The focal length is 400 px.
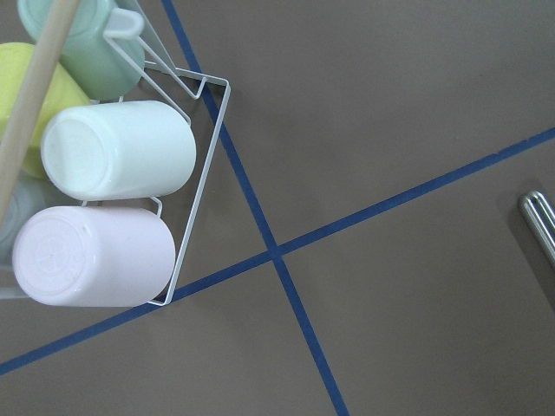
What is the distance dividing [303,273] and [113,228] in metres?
0.189

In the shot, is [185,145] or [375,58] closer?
[185,145]

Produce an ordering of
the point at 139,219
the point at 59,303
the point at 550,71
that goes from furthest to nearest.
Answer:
the point at 550,71
the point at 139,219
the point at 59,303

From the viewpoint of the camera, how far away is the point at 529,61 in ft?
1.314

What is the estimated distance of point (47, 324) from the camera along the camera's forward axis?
38.2 centimetres

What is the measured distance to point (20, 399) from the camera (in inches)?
14.68

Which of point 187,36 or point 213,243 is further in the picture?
point 187,36

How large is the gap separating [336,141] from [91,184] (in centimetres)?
23.4

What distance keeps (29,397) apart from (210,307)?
7.39 inches

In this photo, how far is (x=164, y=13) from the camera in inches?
16.76

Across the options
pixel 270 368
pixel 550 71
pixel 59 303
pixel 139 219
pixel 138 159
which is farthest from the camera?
pixel 550 71

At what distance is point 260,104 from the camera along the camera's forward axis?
40.6 cm

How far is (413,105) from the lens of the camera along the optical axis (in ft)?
1.309

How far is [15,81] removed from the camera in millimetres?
245

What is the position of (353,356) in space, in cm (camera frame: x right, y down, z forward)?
(6.8, 13.3, 36.6)

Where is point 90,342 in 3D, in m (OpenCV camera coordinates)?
(-0.176, 0.124, 0.378)

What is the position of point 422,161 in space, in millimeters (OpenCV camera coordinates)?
(140, -47, 390)

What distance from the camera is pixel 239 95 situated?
40.8 cm

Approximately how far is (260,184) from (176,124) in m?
0.122

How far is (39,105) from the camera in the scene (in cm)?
23.6

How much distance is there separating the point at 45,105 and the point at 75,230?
83 mm

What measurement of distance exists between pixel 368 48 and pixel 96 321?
0.378 metres

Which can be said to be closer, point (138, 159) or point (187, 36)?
point (138, 159)
